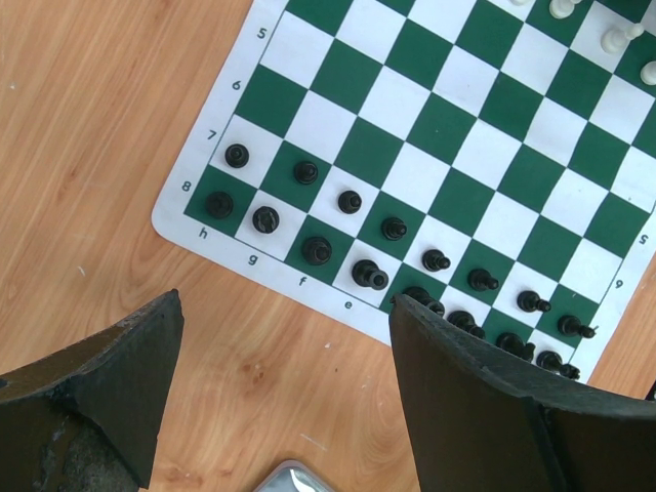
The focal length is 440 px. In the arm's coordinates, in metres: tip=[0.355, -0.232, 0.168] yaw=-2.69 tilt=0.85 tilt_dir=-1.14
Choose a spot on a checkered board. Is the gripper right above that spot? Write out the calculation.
Checkered board: pixel (461, 110)
Going straight down, the gripper lands at: (279, 267)
Error right in the image ≈ 0.123 m
Error up in the image ≈ 0.109 m
Image right, in the arm's axes = (cos(yaw), sin(yaw)) = (cos(-2.69), sin(-2.69)) = (-0.900, -0.436)
Image up, in the arm's axes = (-sin(yaw), cos(yaw)) = (0.436, -0.900)
Move = error right × image right + error up × image up = 0.123 × (-0.900, -0.436) + 0.109 × (0.436, -0.900) = (-0.063, -0.152) m
New position = tip + move = (0.355, -0.232) + (-0.063, -0.152) = (0.292, -0.384) m
Length of the move = √((-0.063)² + (-0.152)²) = 0.165 m
Lined up (within 0.02 m)? 0.165 ≥ 0.02, so no
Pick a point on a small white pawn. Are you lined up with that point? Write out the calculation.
Small white pawn: pixel (654, 72)
Going straight down, the gripper lands at: (279, 267)
Error right in the image ≈ 0.260 m
Error up in the image ≈ 0.140 m
Image right, in the arm's axes = (cos(yaw), sin(yaw)) = (cos(-2.69), sin(-2.69)) = (-0.900, -0.436)
Image up, in the arm's axes = (-sin(yaw), cos(yaw)) = (0.436, -0.900)
Move = error right × image right + error up × image up = 0.260 × (-0.900, -0.436) + 0.140 × (0.436, -0.900) = (-0.173, -0.239) m
New position = tip + move = (0.355, -0.232) + (-0.173, -0.239) = (0.182, -0.471) m
Length of the move = √((-0.173)² + (-0.239)²) = 0.295 m
Lined up (within 0.02 m)? 0.295 ≥ 0.02, so no
